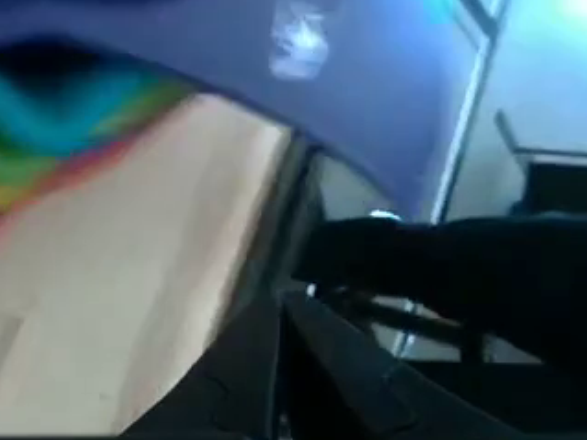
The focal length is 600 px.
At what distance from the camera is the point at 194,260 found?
0.171m

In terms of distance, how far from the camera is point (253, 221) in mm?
189

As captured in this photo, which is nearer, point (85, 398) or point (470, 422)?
point (470, 422)

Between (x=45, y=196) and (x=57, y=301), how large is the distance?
0.084ft

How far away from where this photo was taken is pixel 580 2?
296.5 cm

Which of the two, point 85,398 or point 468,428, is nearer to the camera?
point 468,428

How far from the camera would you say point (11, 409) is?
5.17 inches

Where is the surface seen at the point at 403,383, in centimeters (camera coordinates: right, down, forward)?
(1.3, 1.9, 7.2)

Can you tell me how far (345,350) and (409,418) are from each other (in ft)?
0.060

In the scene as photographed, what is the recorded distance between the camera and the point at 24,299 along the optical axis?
0.131 metres

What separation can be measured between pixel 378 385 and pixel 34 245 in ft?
0.304

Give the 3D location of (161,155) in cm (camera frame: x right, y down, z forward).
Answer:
(-3.6, -1.7, 15.7)

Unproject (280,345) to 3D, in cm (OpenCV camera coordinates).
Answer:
(-0.2, 1.8, 8.4)

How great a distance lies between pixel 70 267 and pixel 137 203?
0.081 ft

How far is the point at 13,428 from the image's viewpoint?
132 mm

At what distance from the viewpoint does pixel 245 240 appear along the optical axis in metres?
0.187

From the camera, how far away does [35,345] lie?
0.134 meters

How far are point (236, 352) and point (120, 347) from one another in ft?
0.283

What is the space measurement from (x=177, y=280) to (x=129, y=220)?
0.084 feet

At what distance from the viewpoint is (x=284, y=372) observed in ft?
0.283
